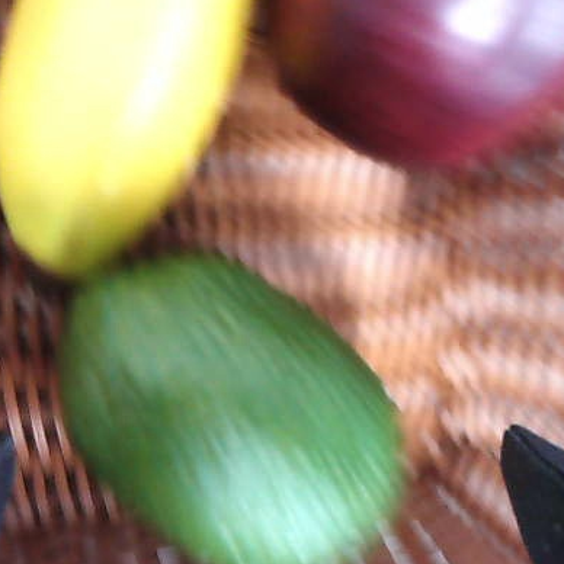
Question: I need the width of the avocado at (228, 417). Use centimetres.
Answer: 5.2 centimetres.

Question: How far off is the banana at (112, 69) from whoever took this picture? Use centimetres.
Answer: 11.4 centimetres.

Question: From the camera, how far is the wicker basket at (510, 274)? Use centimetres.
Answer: 16.8 centimetres.

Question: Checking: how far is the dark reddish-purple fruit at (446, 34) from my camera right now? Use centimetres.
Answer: 11.0 centimetres.

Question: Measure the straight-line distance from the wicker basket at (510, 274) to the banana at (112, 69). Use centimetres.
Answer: 10.9 centimetres.

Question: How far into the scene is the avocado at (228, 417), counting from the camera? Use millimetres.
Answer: 118 millimetres.

